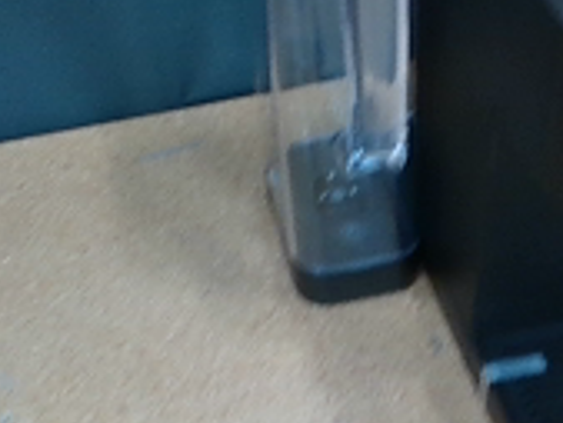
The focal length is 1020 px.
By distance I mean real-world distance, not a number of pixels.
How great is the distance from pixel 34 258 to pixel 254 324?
5.99 inches

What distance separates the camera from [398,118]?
0.46m

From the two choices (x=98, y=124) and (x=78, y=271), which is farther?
(x=98, y=124)

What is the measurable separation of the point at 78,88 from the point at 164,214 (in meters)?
0.13

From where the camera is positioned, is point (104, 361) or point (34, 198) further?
point (34, 198)

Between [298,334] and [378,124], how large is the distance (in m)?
0.18

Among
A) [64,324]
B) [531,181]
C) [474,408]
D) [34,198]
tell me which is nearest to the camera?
[531,181]

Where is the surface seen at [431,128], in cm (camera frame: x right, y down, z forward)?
(7.8, -4.3, 52.3)

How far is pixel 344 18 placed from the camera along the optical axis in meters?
0.42

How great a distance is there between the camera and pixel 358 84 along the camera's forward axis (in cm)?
44.1

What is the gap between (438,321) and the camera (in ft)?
1.95

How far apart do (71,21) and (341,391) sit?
1.044 feet

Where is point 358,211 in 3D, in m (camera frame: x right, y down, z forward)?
(0.043, 0.000, 0.570)

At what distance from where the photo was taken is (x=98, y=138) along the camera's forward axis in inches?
28.79

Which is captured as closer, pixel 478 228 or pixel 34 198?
pixel 478 228

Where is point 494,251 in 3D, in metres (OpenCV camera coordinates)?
(0.105, 0.020, 0.499)

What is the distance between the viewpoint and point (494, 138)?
1.432 feet

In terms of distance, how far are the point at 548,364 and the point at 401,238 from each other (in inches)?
4.36

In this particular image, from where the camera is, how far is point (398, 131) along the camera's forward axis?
0.46 meters

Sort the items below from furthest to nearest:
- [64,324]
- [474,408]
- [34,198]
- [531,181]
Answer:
[34,198], [64,324], [474,408], [531,181]

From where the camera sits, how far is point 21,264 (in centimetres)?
64.9

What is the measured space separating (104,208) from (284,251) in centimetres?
13.3

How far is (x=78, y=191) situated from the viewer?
27.31 inches
